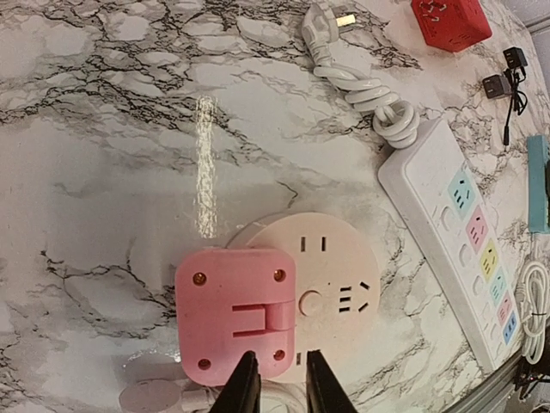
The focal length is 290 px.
In a depth map where nearer surfaces are rendered brighter, which of the red cube socket near (453, 25) or the pink socket block near (235, 294) would appear brighter?
[A] the red cube socket
[B] the pink socket block

B

To set a block down between the pink socket block near (235, 294) and the red cube socket near (453, 25) in the image, which side of the pink socket block near (235, 294) should it go on, left or right?
[A] right
[B] left

A

Held up as a printed transparency and seen from its printed side, which side of the pink socket block near (235, 294) would the red cube socket near (453, 25) be on, right or left?
[A] left
[B] right

B

If you ran a tape measure from the lens to each object, which of the pink socket block near (235, 294) or the red cube socket near (453, 25) would give the larger reading?
[A] the red cube socket
[B] the pink socket block

A

